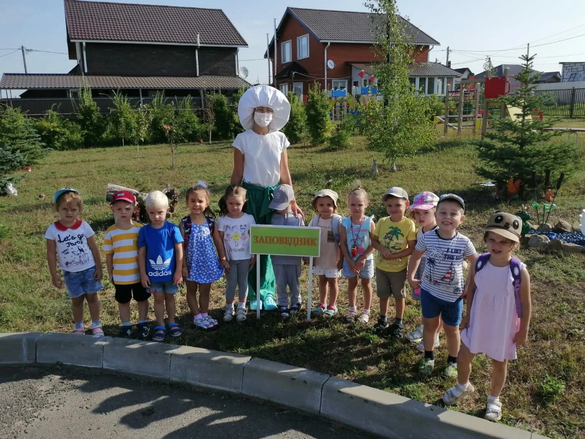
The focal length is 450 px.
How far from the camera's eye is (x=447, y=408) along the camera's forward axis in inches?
117

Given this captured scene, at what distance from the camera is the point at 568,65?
50.3 metres

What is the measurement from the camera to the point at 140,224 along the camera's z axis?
4.13 metres

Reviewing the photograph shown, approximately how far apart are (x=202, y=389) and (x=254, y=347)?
0.56 m

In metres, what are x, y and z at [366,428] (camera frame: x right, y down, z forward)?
(0.48, 1.35, 2.92)

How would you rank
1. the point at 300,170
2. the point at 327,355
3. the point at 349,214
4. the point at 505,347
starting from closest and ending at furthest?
the point at 505,347
the point at 327,355
the point at 349,214
the point at 300,170

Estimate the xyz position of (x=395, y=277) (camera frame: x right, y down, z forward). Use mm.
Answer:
(878, 501, 3853)

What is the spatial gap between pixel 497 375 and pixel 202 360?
2.11m

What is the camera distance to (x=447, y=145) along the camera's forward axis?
51.4 feet

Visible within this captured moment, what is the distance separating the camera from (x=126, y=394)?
3349 millimetres

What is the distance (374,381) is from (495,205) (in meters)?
5.96

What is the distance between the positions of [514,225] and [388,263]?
1289 millimetres

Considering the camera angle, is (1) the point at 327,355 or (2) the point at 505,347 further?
(1) the point at 327,355

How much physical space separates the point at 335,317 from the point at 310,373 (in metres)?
1.13

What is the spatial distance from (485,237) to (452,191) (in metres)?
6.67

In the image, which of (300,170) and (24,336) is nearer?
(24,336)

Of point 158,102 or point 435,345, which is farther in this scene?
point 158,102

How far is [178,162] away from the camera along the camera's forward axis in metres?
15.9

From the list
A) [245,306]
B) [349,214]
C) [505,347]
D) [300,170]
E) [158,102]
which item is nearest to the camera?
[505,347]

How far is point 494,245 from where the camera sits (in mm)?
2727

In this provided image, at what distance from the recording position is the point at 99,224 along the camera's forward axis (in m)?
7.83

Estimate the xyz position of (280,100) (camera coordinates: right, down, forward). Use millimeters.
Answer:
(-116, -1114, 4195)

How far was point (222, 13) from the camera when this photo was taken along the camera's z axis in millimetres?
33931
